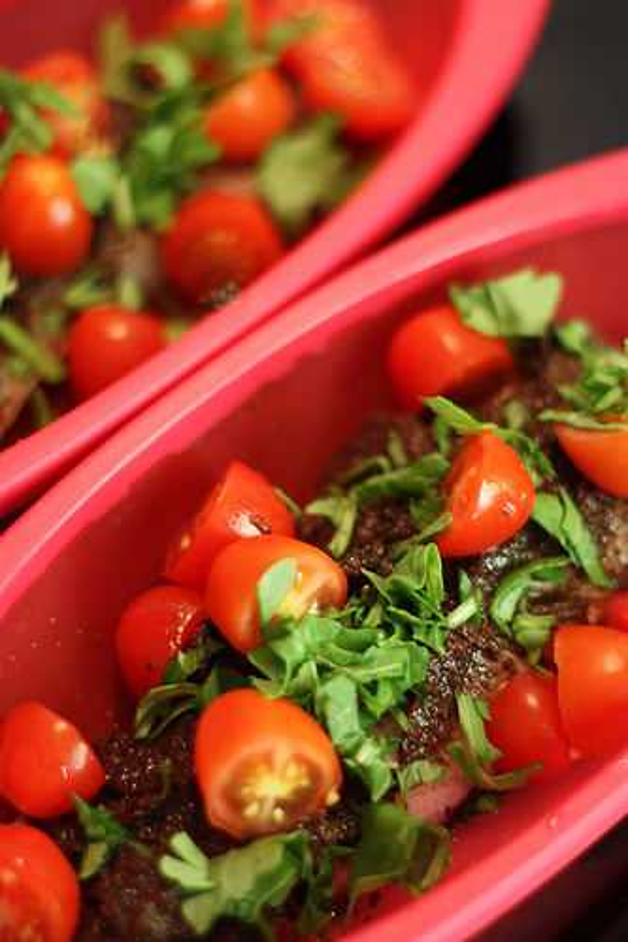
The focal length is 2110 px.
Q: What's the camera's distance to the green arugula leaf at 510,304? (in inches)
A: ~16.7 in
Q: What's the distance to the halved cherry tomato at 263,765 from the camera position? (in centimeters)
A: ~35.0 cm
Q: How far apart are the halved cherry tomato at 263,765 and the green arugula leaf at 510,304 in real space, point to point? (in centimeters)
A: ~12.1 cm
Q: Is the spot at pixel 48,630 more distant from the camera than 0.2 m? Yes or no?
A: yes
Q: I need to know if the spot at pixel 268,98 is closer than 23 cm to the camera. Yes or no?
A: no
